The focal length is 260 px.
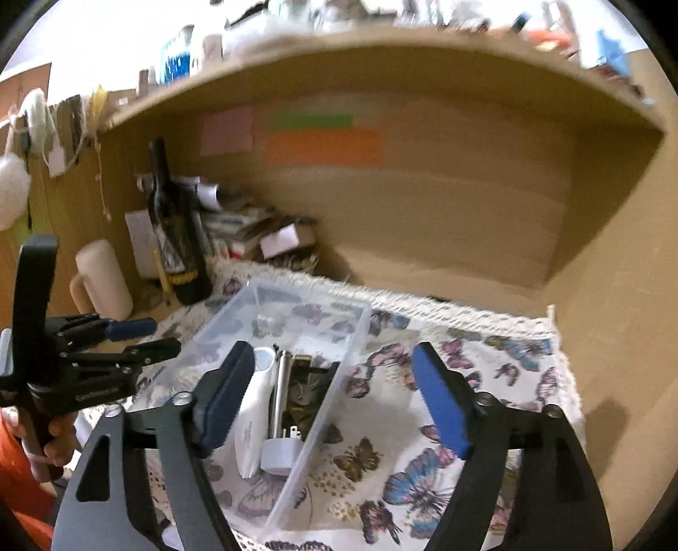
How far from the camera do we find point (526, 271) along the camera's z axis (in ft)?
1.167

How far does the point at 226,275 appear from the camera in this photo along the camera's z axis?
447mm

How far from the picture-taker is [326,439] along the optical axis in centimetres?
22.6

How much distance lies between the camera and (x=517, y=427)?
0.190ft

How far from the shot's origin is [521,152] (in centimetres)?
27.5

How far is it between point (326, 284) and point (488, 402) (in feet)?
1.120

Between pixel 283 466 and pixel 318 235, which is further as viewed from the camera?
pixel 318 235

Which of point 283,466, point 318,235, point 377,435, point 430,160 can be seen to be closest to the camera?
point 283,466

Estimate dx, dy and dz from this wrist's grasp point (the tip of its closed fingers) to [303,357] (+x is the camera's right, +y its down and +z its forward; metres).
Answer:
(-0.036, 0.056, 0.177)

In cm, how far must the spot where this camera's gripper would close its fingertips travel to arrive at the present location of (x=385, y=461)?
16.1

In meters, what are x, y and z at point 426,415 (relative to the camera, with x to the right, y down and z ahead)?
(0.103, 0.145, 0.245)

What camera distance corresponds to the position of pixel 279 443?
191mm

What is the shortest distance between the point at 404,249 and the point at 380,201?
0.091m

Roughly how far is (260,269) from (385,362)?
247 mm

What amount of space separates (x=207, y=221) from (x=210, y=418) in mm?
407

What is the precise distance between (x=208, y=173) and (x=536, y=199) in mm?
625

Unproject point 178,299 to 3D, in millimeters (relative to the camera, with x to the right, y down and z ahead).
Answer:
(-283, 33, 424)

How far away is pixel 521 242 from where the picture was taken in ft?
1.119

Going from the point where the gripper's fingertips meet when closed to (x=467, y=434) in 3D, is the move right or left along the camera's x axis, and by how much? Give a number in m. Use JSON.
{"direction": "right", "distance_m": 0.038}

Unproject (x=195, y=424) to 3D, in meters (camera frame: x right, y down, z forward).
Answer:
(-0.042, 0.044, 0.064)

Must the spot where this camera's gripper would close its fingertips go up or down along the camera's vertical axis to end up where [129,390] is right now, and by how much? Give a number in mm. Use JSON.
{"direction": "down", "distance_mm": 34}

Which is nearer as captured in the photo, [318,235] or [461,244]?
[461,244]

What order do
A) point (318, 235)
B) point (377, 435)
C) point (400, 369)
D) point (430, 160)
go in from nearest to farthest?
1. point (377, 435)
2. point (400, 369)
3. point (430, 160)
4. point (318, 235)

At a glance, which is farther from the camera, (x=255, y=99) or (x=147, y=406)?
(x=255, y=99)

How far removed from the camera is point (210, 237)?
41.4cm

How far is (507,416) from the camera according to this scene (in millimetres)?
62

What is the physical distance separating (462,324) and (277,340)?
267 millimetres
